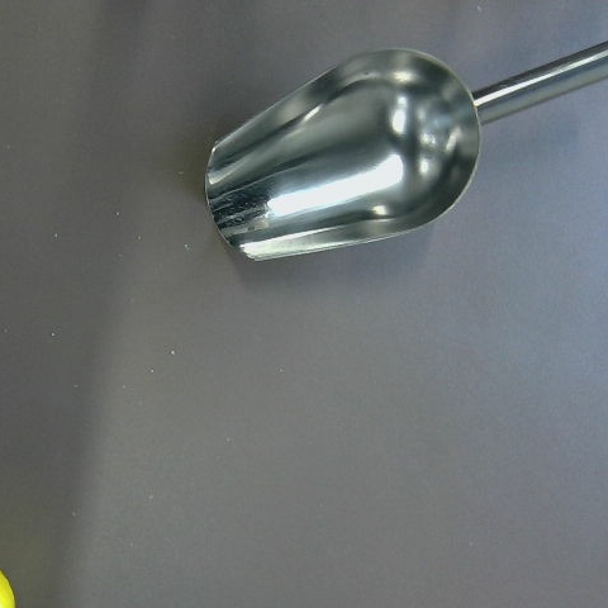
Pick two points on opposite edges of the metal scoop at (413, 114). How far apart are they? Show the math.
Physical span ≈ 8.8 cm
Endpoints: (378, 53), (460, 195)
Span in the image = sqrt((460 - 378)^2 + (195 - 53)^2) = 164 px
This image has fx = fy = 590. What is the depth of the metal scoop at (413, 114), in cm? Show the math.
Distance = focal length * physical span / span in the image = 590 * 8.8 / 164 = 31.7 cm
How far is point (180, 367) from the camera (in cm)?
34.8
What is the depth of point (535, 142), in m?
0.356
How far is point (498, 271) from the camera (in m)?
0.358
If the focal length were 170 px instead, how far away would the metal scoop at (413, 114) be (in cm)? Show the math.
Distance = focal length * physical span / span in the image = 170 * 8.8 / 164 = 9.1 cm
